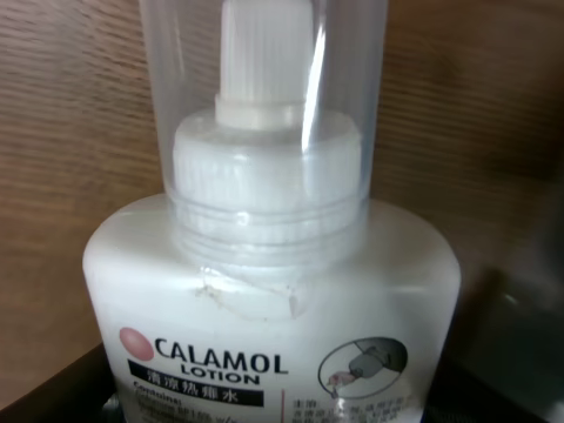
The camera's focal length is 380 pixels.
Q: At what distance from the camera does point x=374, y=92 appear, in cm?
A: 10.8 cm.
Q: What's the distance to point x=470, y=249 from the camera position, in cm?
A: 13.3 cm.
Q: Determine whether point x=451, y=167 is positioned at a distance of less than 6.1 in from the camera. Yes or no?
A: Yes.
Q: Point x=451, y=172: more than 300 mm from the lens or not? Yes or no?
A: No.
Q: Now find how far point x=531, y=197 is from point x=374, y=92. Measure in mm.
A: 64 mm.
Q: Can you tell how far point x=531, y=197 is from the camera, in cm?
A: 12.5 cm.
